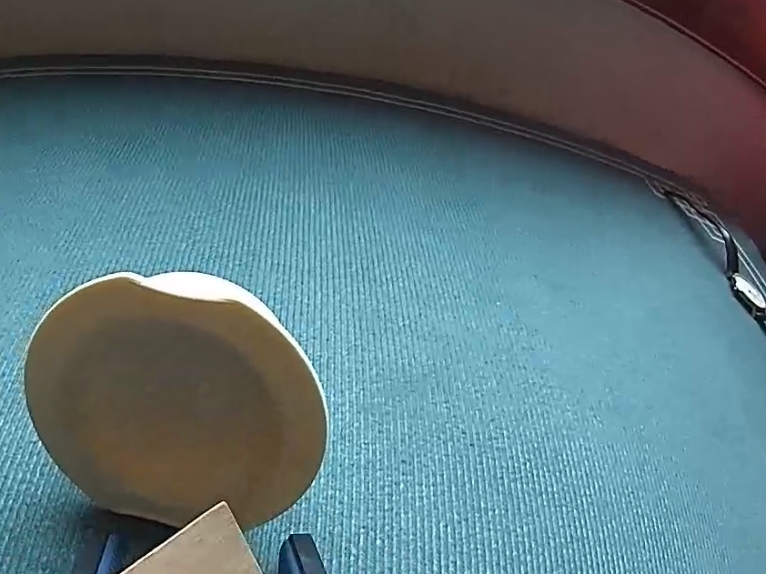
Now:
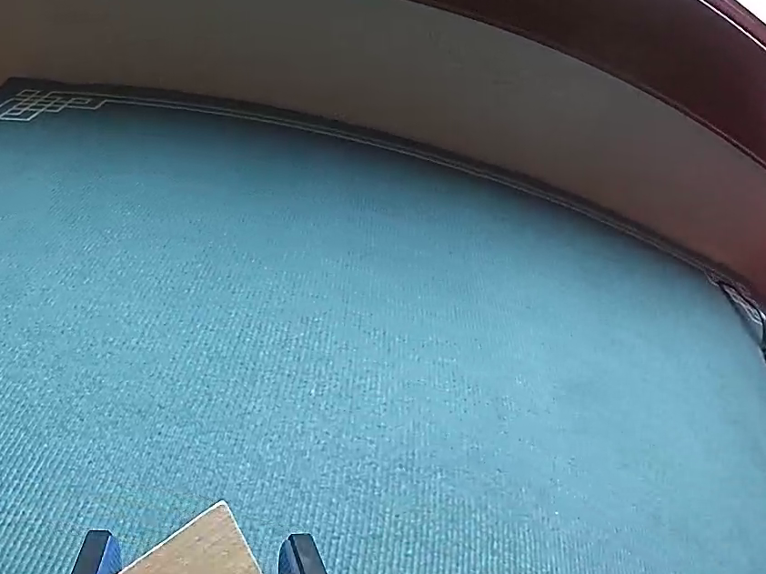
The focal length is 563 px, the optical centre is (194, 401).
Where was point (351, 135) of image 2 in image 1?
[165, 69]
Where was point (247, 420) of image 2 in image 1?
out of view
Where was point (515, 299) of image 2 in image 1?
[337, 257]
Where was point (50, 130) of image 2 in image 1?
out of view
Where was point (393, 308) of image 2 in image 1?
hidden
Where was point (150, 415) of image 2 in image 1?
out of view
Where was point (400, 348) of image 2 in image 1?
hidden
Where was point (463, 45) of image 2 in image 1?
out of view
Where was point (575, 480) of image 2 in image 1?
[378, 565]
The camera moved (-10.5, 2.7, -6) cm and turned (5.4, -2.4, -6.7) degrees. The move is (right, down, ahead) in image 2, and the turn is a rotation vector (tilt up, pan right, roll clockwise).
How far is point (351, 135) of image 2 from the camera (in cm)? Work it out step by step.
In image 1: (165, 69)
Lens distortion: too large to triangulate
Depth by eye ≈ 39.3 cm
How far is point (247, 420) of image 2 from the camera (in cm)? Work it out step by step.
In image 1: out of view, so can't triangulate
Depth by eye ≈ 19.3 cm
